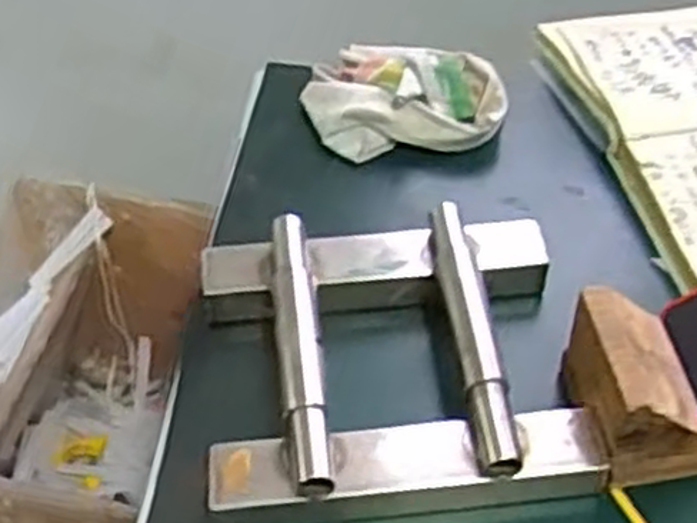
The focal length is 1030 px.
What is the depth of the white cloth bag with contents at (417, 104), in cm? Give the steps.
Edge pixels: (302, 109), (505, 88)
True size ~ 13.8 cm
Size in pixels = sqrt((505 - 302)**2 + (109 - 88)**2) = 204 px
Distance = focal length * true size / size in pixels = 1030 * 13.8 / 204 = 69.7 cm
